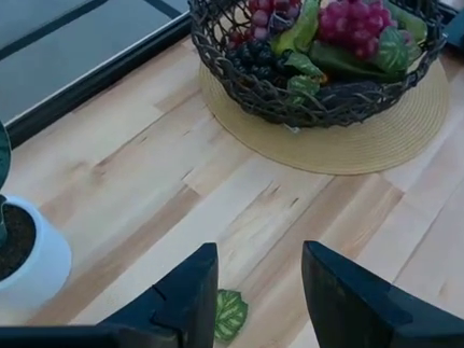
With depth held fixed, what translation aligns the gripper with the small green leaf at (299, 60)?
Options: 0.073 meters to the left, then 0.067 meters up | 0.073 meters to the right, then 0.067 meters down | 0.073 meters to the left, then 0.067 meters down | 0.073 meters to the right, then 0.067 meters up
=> 0.073 meters to the right, then 0.067 meters up
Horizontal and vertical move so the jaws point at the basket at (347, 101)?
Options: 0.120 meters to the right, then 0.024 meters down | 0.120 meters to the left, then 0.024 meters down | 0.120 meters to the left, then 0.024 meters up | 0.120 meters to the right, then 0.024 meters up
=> 0.120 meters to the right, then 0.024 meters up
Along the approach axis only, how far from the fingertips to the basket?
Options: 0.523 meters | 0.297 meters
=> 0.297 meters
